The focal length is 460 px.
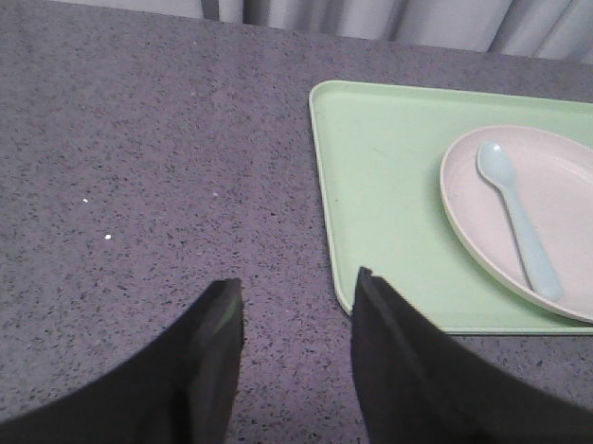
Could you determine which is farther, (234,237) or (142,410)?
(234,237)

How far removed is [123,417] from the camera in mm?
63

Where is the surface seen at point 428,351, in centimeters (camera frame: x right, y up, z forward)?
(2.3, -2.2, 8.2)

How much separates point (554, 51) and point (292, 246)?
18.45 inches

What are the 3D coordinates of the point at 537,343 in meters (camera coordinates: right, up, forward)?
(0.169, -0.085, 0.333)

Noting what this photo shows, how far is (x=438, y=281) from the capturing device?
1.144 ft

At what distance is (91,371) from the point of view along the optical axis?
275 mm

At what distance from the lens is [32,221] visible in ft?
1.08

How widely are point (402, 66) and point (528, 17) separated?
17.3 centimetres

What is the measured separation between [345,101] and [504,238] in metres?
0.20

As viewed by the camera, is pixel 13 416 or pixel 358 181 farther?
pixel 358 181

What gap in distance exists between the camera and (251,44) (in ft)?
1.65

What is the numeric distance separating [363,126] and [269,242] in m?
0.17

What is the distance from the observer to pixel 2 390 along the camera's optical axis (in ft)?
0.86

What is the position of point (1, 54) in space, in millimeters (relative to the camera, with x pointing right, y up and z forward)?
(-274, 156, 427)

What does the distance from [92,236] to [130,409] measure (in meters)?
0.29

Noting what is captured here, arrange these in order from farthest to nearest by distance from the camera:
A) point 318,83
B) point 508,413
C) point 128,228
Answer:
point 318,83
point 128,228
point 508,413

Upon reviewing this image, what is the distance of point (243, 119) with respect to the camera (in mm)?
427

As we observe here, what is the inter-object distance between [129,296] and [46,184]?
0.12 meters

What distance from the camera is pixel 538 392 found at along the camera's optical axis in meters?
0.07

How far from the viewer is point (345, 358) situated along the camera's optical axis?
304 millimetres

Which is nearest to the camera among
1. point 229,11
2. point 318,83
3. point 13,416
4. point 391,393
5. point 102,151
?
point 391,393

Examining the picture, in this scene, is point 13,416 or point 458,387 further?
point 13,416
